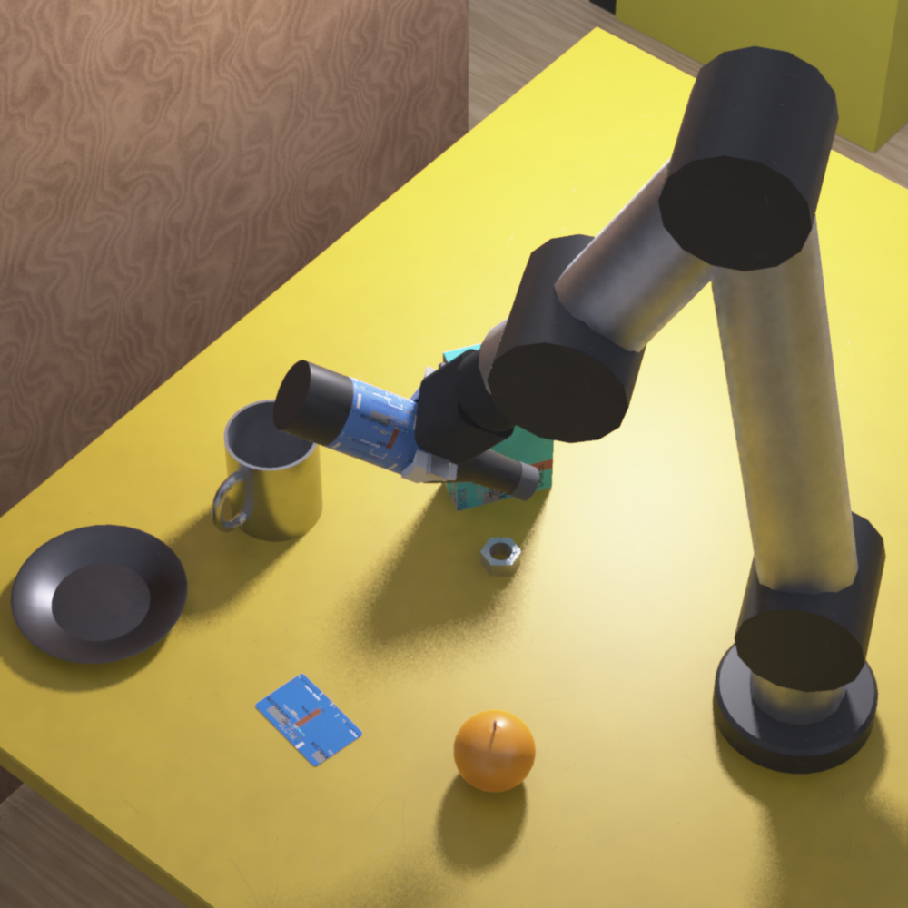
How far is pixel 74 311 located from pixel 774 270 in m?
1.057

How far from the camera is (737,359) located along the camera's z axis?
2015 millimetres

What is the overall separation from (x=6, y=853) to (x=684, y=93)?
1159mm

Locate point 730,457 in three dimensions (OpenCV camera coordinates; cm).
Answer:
(26.1, 0.3, 256.7)

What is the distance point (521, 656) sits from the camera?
7.919 feet

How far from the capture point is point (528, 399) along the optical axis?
6.663 ft

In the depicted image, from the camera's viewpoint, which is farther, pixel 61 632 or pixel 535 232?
pixel 535 232

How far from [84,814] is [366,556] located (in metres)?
0.363

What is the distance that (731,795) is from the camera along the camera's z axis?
7.602ft

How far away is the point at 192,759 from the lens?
234.2cm

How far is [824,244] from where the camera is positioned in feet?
9.036

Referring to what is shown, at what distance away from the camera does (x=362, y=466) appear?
256.0 cm

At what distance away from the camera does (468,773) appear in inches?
90.06

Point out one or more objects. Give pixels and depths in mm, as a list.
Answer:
- mug (263, 488): 2443 mm
- bottle (378, 428): 2187 mm

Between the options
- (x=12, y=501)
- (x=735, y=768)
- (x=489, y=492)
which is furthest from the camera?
(x=12, y=501)

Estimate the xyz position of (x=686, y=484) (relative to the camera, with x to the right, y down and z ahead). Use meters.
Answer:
(0.218, 0.028, 2.545)

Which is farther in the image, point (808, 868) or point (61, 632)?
point (61, 632)

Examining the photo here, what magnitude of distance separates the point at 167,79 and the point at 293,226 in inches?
14.57
